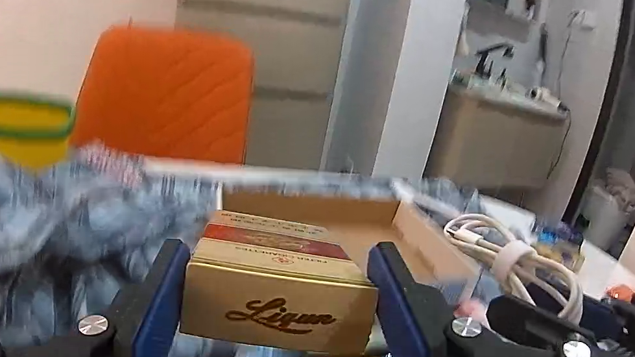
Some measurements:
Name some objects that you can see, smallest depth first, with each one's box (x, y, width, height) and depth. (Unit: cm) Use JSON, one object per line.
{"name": "cardboard box", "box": [180, 191, 297, 164], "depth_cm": 10.7}
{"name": "orange chair", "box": [71, 25, 183, 139], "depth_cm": 74.8}
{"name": "bathroom sink cabinet", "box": [425, 84, 142, 106], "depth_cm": 152.9}
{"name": "black faucet", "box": [475, 42, 39, 37], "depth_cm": 183.1}

